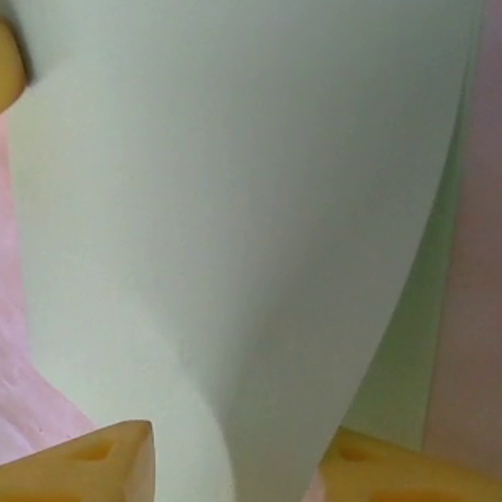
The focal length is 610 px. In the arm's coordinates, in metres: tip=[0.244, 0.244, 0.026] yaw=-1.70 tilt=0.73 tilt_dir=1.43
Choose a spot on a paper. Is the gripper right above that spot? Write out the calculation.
Paper: at (244, 16)
Spot straight below the gripper: (288, 398)
Error right in the picture ≈ -0.009 m
Error up in the picture ≈ 0.061 m
Picture right, in the arm's axes = (cos(yaw), sin(yaw)) = (cos(-1.70), sin(-1.70)) = (-0.129, -0.992)
Picture up, in the arm's axes = (-sin(yaw), cos(yaw)) = (0.992, -0.129)
Move = error right · picture right + error up · picture up = -0.009 · (-0.129, -0.992) + 0.061 · (0.992, -0.129) = (0.062, 0.001) m
New position = tip + move = (0.244, 0.244) + (0.062, 0.001) = (0.306, 0.245) m
Distance to move = √(0.062² + 0.001²) = 0.062 m
Lined up (within 0.02 m)? 0.062 ≥ 0.02, so no
